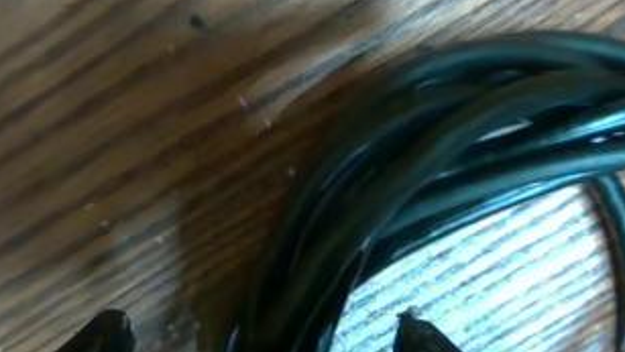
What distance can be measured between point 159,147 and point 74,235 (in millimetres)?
21

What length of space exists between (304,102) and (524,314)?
5.7cm

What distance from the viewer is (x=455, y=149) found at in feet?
0.319

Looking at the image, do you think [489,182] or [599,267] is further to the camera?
[599,267]

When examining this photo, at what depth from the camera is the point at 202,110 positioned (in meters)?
0.103

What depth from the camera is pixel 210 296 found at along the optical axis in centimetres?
11.5

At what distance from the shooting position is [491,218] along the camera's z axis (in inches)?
4.59

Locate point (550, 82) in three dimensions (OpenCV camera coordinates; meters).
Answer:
(0.035, -0.014, 0.098)

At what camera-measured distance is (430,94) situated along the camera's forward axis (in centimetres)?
10.1

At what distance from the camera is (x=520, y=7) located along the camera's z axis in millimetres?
104

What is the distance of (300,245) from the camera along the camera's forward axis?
4.06 inches

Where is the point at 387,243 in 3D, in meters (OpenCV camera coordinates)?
(0.011, 0.010, 0.103)

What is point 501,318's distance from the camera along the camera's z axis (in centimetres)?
12.4

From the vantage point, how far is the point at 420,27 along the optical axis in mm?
103

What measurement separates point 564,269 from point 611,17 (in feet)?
0.148

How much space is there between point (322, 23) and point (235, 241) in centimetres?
3.9

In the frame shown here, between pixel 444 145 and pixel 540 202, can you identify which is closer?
pixel 444 145

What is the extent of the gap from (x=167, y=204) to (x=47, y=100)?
0.082 ft

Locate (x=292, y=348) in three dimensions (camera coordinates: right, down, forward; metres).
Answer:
(-0.003, 0.026, 0.101)

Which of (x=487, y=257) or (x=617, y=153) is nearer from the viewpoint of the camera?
(x=617, y=153)
